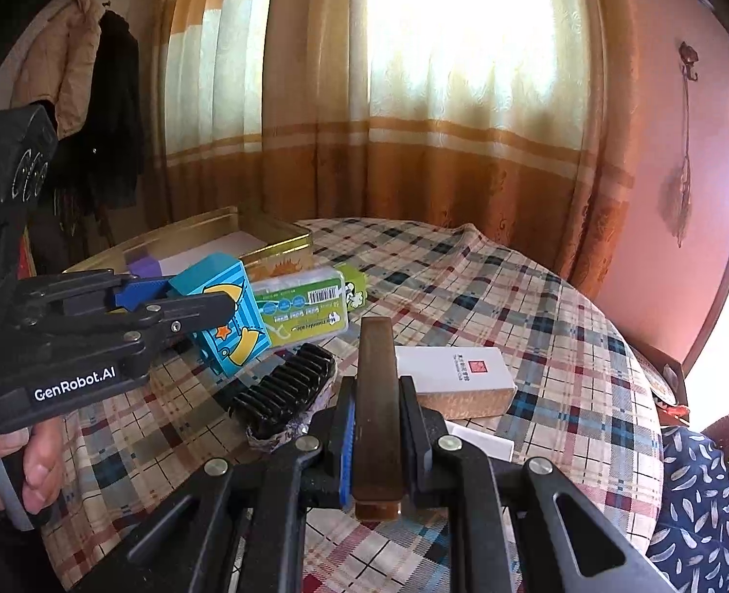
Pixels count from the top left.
### What's the distance from my viewpoint to point (275, 293) in metres?
about 0.203 meters

### What's the distance from my viewpoint to point (201, 99) in metres?
about 0.892 meters

### What's the distance from my viewpoint to point (364, 460) in metres?
about 0.082 meters

### What's the distance from my viewpoint to point (476, 326) in metres?
about 0.252 meters

### What's the distance from my viewpoint to point (450, 341) in metres?
about 0.236 meters

### What's the distance from my viewpoint to point (481, 420) in metres?
about 0.164 meters

